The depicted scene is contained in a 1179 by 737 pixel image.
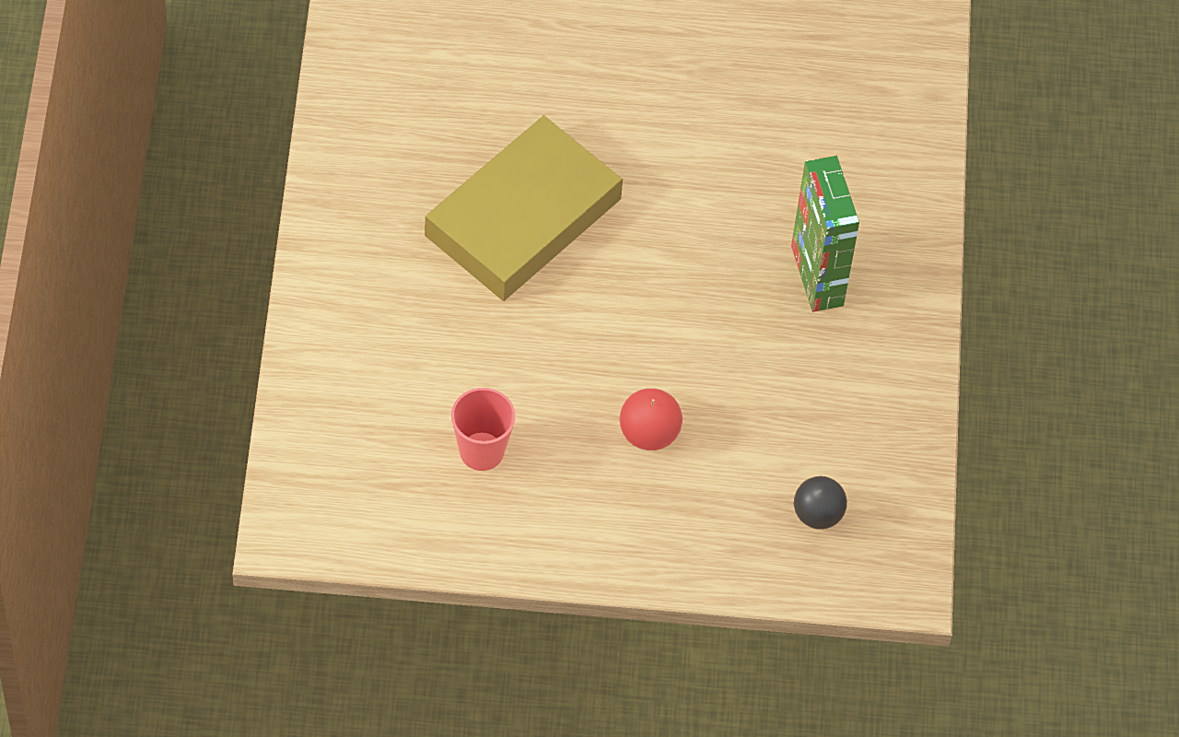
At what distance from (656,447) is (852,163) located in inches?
17.73

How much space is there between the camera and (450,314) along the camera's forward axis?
4.324 meters

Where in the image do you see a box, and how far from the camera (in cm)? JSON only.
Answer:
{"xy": [523, 207], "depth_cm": 434.8}

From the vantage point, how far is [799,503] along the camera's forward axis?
4177 millimetres

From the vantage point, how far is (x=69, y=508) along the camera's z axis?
470.6 centimetres

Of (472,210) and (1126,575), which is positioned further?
(1126,575)

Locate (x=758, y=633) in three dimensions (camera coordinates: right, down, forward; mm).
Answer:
(208, 326, 4861)

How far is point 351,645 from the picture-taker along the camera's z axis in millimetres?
4829

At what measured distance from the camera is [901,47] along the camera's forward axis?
4.531 metres

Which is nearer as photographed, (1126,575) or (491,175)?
(491,175)

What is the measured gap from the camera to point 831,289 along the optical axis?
431.2cm

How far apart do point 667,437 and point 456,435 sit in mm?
226

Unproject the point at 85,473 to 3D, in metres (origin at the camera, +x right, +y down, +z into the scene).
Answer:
(-0.616, 0.129, 4.826)

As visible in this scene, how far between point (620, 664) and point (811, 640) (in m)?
0.238

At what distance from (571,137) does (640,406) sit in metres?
0.362

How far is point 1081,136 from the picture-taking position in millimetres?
5256

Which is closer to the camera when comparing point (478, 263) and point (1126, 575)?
point (478, 263)

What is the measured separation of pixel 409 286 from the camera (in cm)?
434.0
